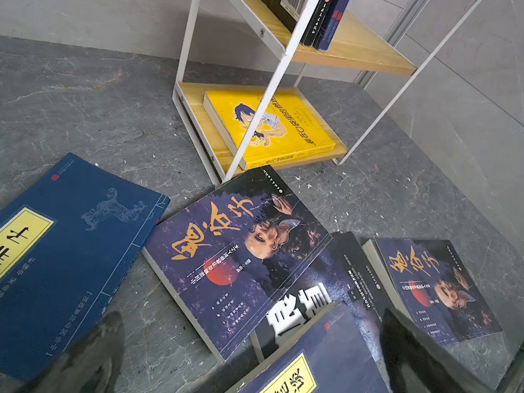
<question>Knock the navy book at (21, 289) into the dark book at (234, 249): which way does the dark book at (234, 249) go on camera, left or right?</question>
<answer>Right.</answer>
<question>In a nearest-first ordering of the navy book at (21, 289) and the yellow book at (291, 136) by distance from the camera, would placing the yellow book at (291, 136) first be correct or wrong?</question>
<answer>Wrong.</answer>
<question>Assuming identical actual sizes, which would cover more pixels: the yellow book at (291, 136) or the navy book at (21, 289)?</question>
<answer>The navy book.</answer>
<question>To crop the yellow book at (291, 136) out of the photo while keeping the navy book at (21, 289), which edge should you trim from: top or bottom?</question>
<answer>Top.</answer>
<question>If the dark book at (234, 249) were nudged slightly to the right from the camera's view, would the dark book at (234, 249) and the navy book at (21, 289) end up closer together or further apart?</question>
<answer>Further apart.</answer>
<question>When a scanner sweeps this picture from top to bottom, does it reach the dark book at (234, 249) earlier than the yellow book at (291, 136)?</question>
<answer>No.</answer>
